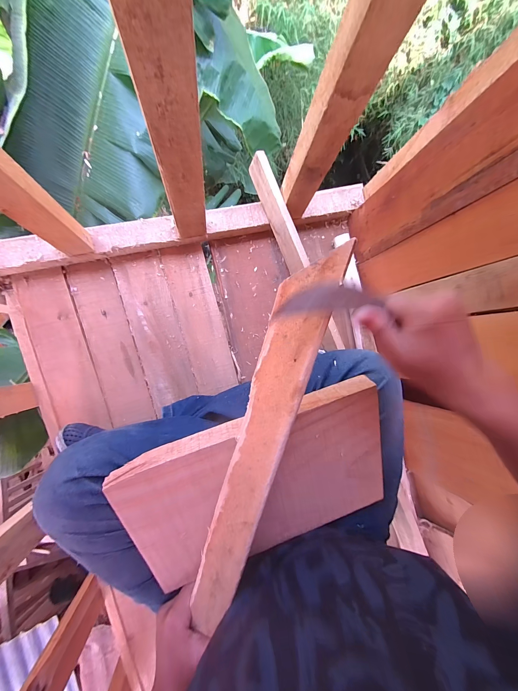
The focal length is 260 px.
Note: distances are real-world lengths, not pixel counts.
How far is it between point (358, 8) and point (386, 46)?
0.046m

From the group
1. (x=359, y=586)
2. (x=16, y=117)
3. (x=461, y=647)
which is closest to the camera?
(x=461, y=647)

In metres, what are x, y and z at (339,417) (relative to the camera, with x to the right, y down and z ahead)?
(0.099, 0.089, 0.318)

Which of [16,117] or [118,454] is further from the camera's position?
[16,117]

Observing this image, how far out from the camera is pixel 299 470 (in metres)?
0.328

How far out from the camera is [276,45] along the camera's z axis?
1.531 meters

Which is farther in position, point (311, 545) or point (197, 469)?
point (311, 545)

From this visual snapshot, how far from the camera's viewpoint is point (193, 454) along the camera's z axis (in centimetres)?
27.9

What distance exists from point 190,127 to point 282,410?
30.3 cm

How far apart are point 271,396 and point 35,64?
1234 mm

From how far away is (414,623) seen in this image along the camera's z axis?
0.212 meters

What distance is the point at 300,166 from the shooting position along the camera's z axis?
15.43 inches

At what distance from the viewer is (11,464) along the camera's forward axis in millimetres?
825

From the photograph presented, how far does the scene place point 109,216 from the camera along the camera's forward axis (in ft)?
3.405

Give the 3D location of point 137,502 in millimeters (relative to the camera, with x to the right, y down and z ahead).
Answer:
(-132, 170, 282)

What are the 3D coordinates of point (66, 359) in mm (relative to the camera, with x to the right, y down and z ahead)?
(-368, 27, 496)

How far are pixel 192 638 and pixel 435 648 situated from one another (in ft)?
0.889

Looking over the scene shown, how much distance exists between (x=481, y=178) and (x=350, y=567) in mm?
476

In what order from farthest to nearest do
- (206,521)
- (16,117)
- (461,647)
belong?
(16,117), (206,521), (461,647)

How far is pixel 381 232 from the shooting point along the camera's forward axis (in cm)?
49.8

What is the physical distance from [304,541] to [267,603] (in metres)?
0.100

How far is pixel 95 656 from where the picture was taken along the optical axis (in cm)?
119.5

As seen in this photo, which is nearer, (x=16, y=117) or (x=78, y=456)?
(x=78, y=456)
